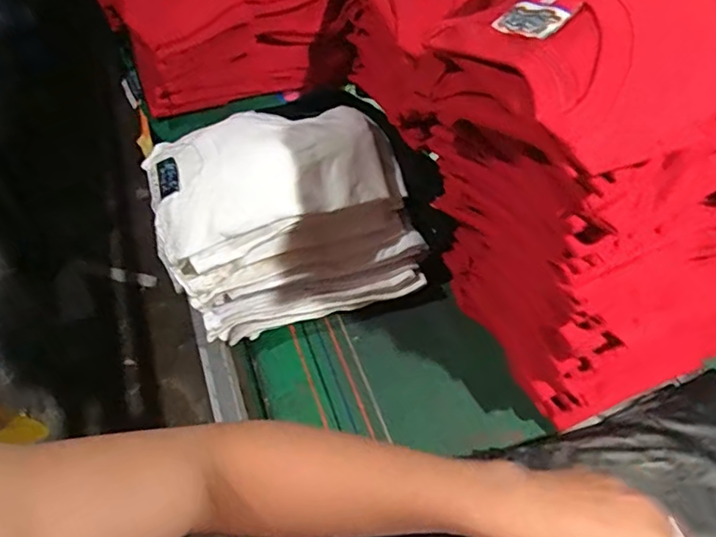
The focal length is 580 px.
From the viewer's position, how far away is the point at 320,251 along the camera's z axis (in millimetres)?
681

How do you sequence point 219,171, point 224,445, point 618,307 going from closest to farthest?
point 224,445
point 618,307
point 219,171

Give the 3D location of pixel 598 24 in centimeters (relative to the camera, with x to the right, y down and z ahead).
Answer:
(15.8, -16.0, 38.9)

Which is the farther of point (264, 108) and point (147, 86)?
point (264, 108)

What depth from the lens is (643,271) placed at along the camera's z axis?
0.52m

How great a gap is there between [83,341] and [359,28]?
4.378 feet

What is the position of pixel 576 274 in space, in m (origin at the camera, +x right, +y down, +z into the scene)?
(0.181, 0.005, 0.489)

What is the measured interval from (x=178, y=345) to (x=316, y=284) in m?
1.10

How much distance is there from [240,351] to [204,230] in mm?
182

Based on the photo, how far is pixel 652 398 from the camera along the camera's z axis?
2.146ft

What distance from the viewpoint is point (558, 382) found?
583 millimetres

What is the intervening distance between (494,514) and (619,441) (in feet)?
1.02

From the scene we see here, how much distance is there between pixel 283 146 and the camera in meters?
0.65

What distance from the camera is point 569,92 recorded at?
14.60 inches

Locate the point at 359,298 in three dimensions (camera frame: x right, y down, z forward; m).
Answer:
(0.002, 0.037, 0.732)

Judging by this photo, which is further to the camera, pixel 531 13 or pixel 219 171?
pixel 219 171

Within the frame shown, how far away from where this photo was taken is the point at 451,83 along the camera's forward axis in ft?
1.51

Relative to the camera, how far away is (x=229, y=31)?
644 millimetres

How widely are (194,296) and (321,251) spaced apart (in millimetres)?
154

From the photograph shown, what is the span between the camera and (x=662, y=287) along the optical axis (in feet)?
1.78

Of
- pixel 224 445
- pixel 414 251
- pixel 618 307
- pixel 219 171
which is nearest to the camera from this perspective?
pixel 224 445

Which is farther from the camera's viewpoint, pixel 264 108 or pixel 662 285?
pixel 264 108

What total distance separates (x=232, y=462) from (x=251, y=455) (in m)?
0.01
